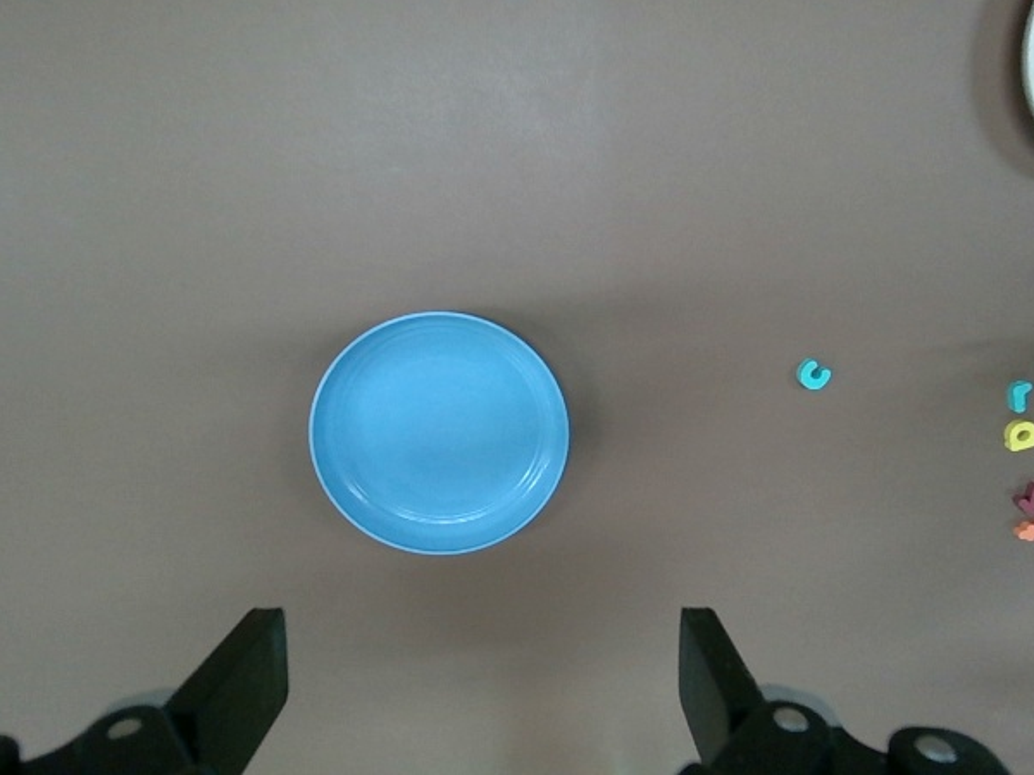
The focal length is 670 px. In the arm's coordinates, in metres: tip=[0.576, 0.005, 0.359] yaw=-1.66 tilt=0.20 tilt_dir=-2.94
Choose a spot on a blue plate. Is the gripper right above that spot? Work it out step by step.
Blue plate: at (440, 414)
Spot straight below the gripper: (486, 325)
Offset right in the picture ~ -0.038 m
Offset up in the picture ~ -0.075 m
Picture right, in the arm's axes = (cos(yaw), sin(yaw)) = (cos(-1.66), sin(-1.66)) = (-0.089, -0.996)
Picture up, in the arm's axes = (-sin(yaw), cos(yaw)) = (0.996, -0.089)
Move = offset right * picture right + offset up * picture up = -0.038 * (-0.089, -0.996) + (-0.075) * (0.996, -0.089) = (-0.071, 0.045) m
New position = tip + move = (0.576, 0.005) + (-0.071, 0.045) = (0.505, 0.050) m
Distance to move = sqrt((-0.071)**2 + 0.045**2) = 0.084 m
Lined up (within 0.02 m)? 0.084 >= 0.02, so no
